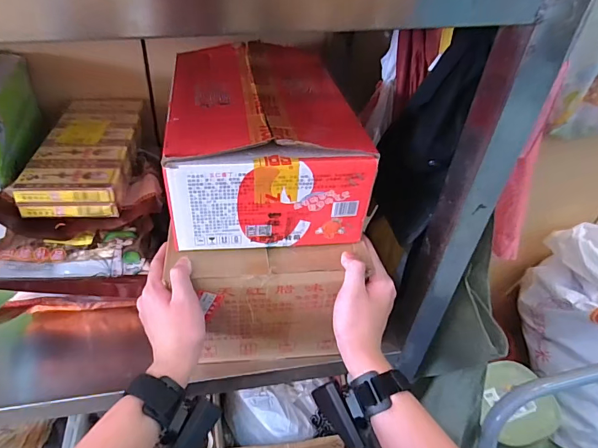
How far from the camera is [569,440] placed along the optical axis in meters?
1.313

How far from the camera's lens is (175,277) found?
398mm

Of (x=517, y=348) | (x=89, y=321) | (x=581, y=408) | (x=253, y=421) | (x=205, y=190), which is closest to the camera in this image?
(x=205, y=190)

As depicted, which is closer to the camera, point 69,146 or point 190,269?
point 190,269

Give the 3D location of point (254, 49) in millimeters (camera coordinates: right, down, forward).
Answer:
(-66, -255, 589)

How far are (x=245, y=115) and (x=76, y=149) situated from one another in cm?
27.5

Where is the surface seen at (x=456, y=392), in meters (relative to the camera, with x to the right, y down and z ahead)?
(0.250, 0.271, 0.680)

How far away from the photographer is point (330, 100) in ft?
1.611

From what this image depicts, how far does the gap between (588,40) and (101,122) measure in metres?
0.903

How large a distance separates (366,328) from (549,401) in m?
1.155

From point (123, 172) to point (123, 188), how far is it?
0.093 ft

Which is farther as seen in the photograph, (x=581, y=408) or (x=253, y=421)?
(x=581, y=408)

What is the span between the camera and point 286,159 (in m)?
0.389

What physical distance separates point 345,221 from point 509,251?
771 millimetres

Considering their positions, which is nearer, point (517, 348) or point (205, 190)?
point (205, 190)

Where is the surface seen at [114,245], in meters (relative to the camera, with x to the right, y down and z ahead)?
(-0.238, 0.027, 0.507)

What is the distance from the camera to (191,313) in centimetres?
38.9

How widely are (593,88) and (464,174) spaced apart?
2.433ft

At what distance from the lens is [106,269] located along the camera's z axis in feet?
1.596

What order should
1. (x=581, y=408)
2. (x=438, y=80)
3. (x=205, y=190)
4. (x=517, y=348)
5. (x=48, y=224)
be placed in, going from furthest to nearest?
(x=517, y=348) → (x=581, y=408) → (x=48, y=224) → (x=438, y=80) → (x=205, y=190)

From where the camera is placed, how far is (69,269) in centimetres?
48.3

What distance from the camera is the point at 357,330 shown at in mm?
415

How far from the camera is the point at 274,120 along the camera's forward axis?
432 mm
